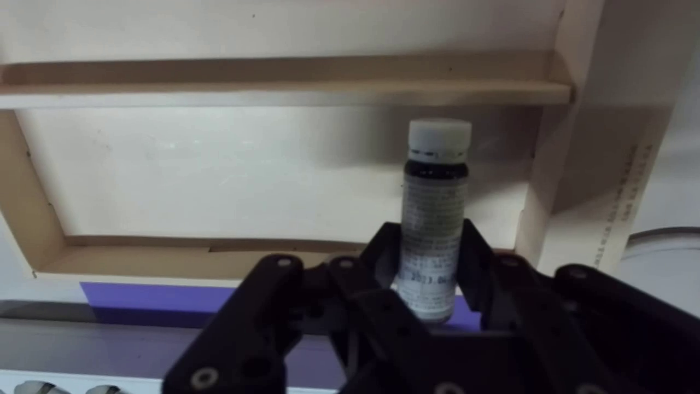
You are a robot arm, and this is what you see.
From the lens, the bottle at pixel [435, 203] is about 14.2 centimetres away.
The real-world distance between pixel [559, 53] and the bottle at pixel [435, 203] is approximately 8.1 centimetres.
In this image, the depth of pixel [559, 53] is roughly 15.9 centimetres.
Depth comparison of pixel [52, 299] and pixel [423, 310]: the farther is pixel [52, 299].
Pixel [653, 263] is at a depth of 21.1 centimetres.
